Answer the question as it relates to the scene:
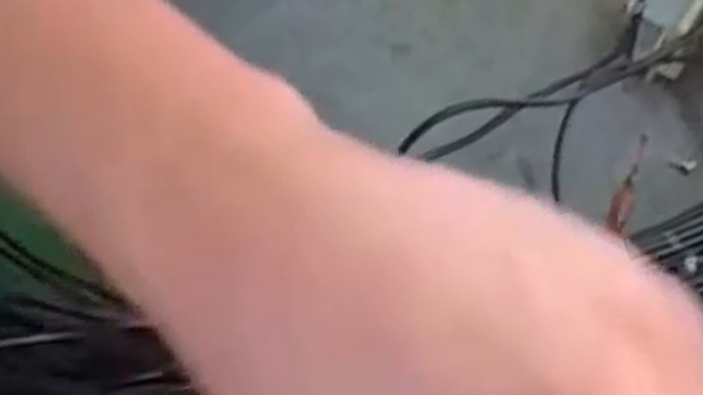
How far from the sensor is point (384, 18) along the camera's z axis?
40.2 cm

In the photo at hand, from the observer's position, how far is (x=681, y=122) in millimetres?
400

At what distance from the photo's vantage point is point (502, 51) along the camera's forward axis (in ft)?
1.29

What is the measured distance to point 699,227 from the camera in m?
0.33

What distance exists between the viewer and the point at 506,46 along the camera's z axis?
0.39 meters

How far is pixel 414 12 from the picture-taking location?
1.341 ft

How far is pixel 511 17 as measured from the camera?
0.40 m

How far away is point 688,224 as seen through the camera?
32.9 centimetres

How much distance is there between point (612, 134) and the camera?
0.39 metres
